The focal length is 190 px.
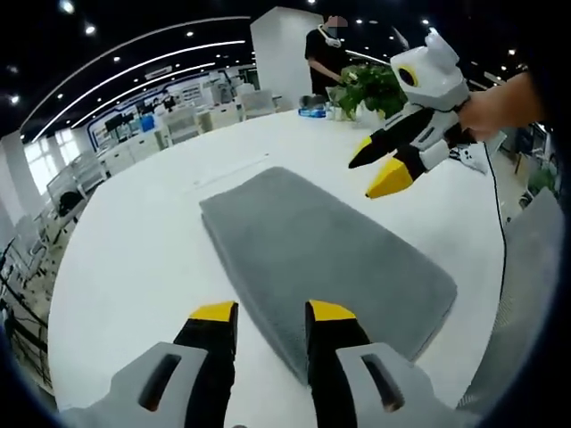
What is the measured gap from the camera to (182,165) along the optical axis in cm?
54.3

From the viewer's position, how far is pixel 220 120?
229.6 cm

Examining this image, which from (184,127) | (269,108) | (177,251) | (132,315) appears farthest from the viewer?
(269,108)

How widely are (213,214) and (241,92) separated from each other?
10.662 ft

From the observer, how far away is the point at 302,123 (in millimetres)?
766

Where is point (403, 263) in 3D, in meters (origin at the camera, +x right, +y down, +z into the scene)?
(0.150, 0.057, 0.192)

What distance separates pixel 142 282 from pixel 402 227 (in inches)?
15.39

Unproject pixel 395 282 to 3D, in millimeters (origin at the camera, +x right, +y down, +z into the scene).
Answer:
(129, 73, 176)

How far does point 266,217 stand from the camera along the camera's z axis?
29.2 centimetres

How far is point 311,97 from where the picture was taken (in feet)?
2.728

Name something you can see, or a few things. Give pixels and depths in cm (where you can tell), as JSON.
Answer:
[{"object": "person", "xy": [326, 49]}, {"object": "potted plant", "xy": [375, 85], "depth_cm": 52.6}, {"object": "grey towel", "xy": [312, 254], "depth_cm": 22.6}, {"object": "black cable", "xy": [499, 214]}, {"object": "white table", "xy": [134, 241], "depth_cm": 27.9}]

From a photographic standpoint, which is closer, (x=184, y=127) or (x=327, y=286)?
(x=327, y=286)

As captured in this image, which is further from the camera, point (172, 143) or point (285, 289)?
point (172, 143)

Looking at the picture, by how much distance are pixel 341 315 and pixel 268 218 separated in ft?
0.703

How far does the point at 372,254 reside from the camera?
8.36 inches

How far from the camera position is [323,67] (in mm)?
1193

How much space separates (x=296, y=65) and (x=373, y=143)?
3.156 meters

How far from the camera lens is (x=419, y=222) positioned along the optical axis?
242 mm
